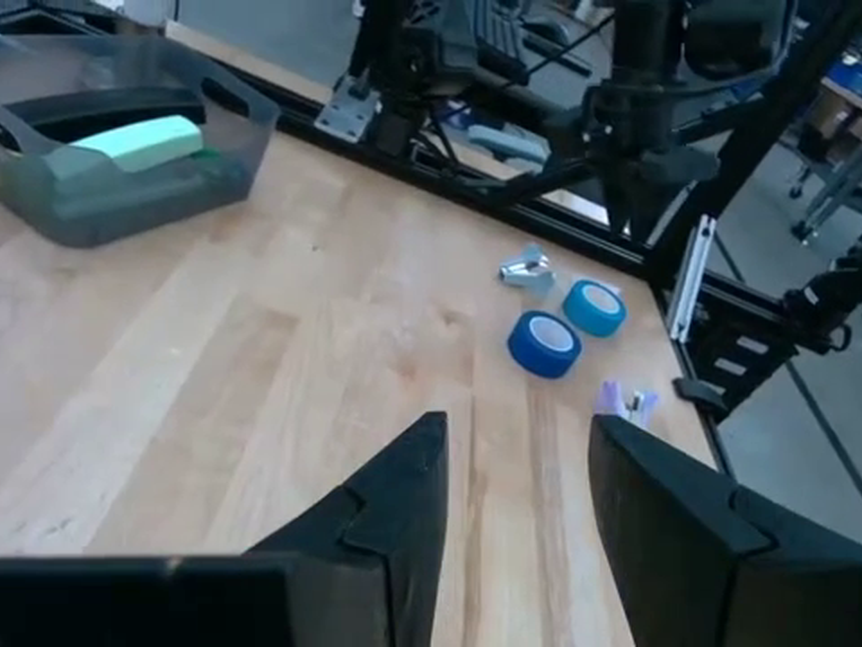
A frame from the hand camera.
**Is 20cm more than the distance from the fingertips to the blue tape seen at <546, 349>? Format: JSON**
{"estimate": false}

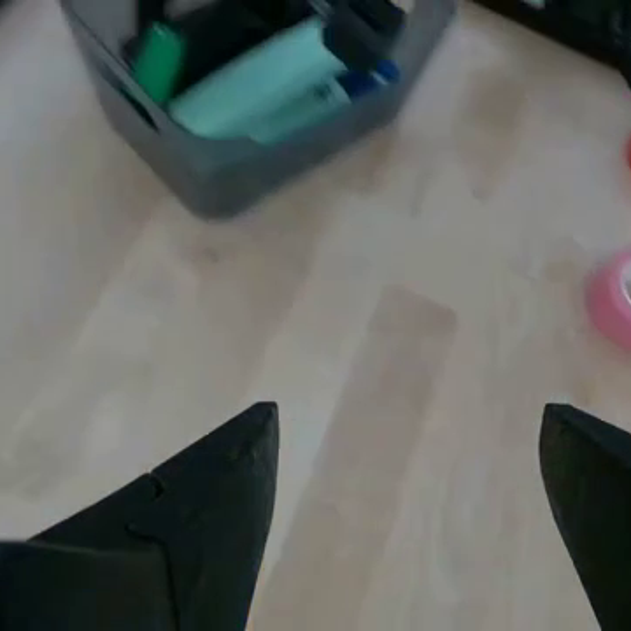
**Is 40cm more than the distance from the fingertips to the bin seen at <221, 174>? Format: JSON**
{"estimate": true}

